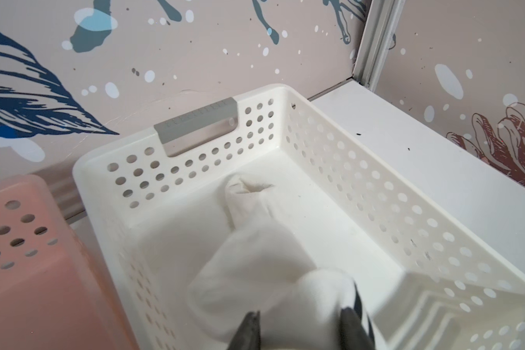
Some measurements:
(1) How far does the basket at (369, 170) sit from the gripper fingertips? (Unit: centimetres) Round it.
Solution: The gap from the gripper tips to the basket at (369, 170) is around 17 cm.
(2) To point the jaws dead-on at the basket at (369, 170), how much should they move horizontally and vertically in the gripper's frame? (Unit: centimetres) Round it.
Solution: The alignment correction needed for the basket at (369, 170) in gripper coordinates is 7 cm right and 2 cm down.
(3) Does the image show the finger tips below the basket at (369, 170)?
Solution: Yes.
